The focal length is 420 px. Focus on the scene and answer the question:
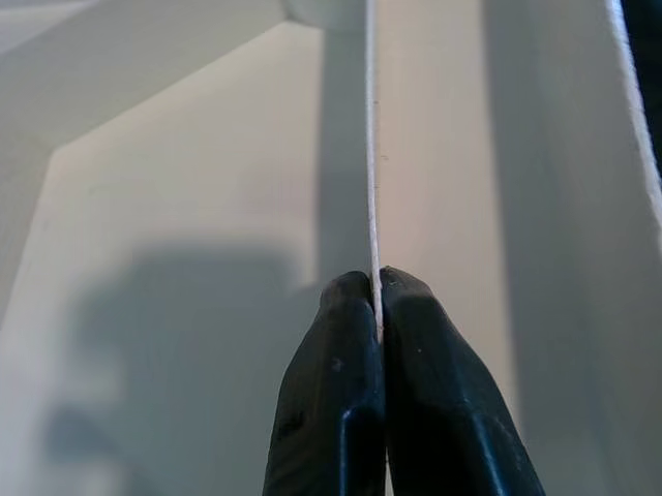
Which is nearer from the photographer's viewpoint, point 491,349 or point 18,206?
point 491,349

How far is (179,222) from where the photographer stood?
140mm

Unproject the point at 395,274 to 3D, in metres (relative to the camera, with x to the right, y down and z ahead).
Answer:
(0.012, 0.005, 0.082)

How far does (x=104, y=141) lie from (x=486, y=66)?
0.146 m

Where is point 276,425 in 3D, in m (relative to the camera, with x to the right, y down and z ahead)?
(-0.010, 0.031, 0.073)

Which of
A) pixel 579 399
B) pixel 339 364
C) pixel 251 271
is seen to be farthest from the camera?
pixel 251 271

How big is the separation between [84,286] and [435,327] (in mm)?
131

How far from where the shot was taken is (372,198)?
0.113m

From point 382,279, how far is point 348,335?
0.057 feet

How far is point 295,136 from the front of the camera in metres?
0.136

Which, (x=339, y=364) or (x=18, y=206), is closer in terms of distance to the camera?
(x=339, y=364)

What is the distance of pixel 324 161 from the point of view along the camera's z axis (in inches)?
5.12

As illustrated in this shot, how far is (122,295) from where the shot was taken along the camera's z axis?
0.453 feet

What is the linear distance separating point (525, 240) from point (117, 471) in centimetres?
13.5

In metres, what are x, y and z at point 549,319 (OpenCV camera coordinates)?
(0.052, 0.018, 0.101)

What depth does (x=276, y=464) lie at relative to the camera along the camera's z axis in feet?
0.209

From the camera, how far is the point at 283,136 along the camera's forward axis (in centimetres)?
13.8

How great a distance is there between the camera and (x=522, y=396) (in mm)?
98

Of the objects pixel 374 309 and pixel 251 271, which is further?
pixel 251 271

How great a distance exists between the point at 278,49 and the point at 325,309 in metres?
0.115

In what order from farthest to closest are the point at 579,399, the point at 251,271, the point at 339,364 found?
the point at 251,271
the point at 579,399
the point at 339,364

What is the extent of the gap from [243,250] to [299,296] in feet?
0.081

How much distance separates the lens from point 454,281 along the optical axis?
111 millimetres
